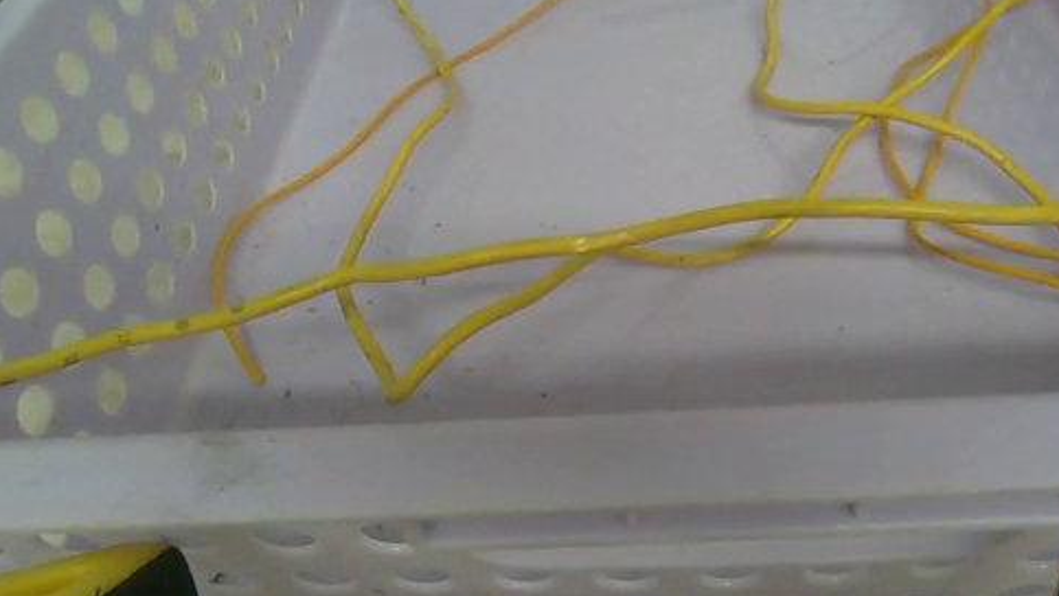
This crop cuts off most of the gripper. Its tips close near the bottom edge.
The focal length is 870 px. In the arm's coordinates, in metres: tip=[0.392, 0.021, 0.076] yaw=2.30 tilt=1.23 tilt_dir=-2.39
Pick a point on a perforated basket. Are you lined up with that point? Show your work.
Perforated basket: at (838, 430)
Where the gripper would land if lowered straight down: (619, 593)
Offset right in the image ≈ 0.023 m
Offset up in the image ≈ 0.008 m
Image right, in the arm's axes = (cos(yaw), sin(yaw)) = (cos(2.30), sin(2.30)) = (-0.666, 0.746)
Image up, in the arm's axes = (-sin(yaw), cos(yaw)) = (-0.746, -0.666)
Move = offset right × image right + offset up × image up = 0.023 × (-0.666, 0.746) + 0.008 × (-0.746, -0.666) = (-0.021, 0.012) m
Goal = tip + move = (0.392, 0.021) + (-0.021, 0.012) = (0.371, 0.033) m
Distance to move = √((-0.021)² + 0.012²) = 0.024 m
Lined up (within 0.02 m)? 0.024 ≥ 0.02, so no
